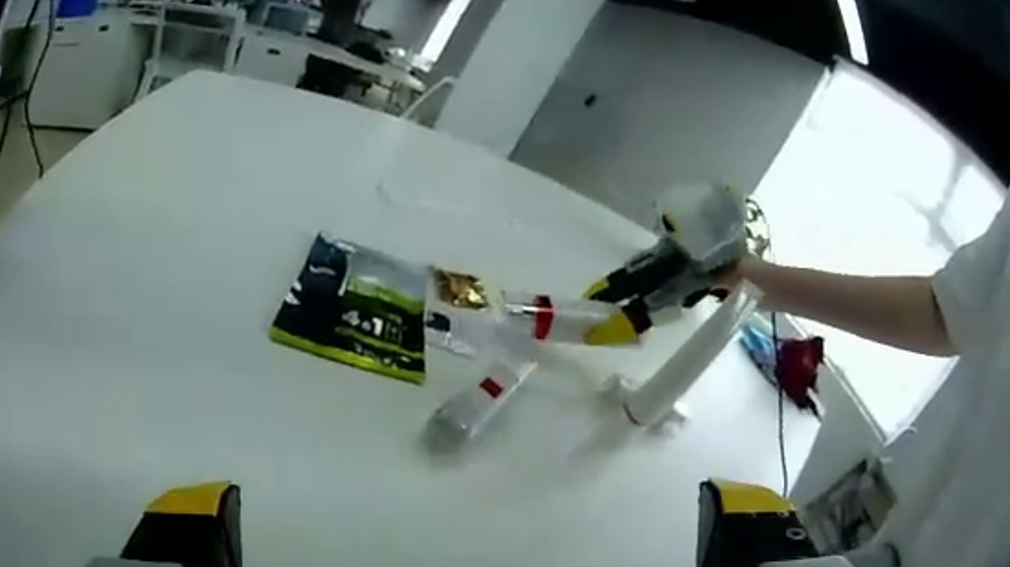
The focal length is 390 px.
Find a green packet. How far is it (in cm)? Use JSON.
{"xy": [355, 307], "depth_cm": 30.4}
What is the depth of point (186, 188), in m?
0.310
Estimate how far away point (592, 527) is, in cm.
24.3
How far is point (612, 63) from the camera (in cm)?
285.7
